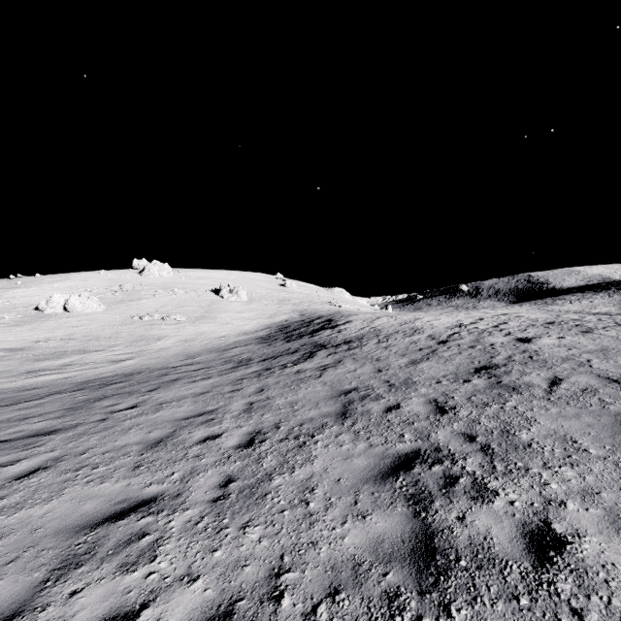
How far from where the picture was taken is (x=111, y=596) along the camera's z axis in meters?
3.04

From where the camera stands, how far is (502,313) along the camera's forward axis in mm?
23844

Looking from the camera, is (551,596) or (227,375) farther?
(227,375)

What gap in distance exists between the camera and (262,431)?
685cm

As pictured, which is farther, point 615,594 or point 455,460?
point 455,460

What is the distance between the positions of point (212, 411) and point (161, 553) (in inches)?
205

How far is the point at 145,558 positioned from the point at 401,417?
490cm

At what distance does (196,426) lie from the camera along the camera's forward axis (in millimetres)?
7582

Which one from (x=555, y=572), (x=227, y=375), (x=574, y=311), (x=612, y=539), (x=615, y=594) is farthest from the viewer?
(x=574, y=311)

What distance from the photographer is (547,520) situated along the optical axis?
3342 mm

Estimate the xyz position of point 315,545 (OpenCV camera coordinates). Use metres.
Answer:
(0.06, 2.57, 3.40)

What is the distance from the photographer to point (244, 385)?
448 inches

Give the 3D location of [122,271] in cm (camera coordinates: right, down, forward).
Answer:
(-4203, -880, 6950)

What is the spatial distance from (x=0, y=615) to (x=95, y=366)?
22.5m

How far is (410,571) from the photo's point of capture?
2.93 m

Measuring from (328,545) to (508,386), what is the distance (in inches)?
249

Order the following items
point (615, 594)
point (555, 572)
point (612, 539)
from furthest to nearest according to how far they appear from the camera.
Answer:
1. point (612, 539)
2. point (555, 572)
3. point (615, 594)

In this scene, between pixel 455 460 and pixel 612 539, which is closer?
pixel 612 539

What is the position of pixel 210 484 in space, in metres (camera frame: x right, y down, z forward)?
(-1.59, 2.75, 4.90)

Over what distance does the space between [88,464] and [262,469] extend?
361 cm

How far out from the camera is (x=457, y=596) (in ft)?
8.68

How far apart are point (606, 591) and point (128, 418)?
386 inches

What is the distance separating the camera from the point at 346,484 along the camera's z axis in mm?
4441
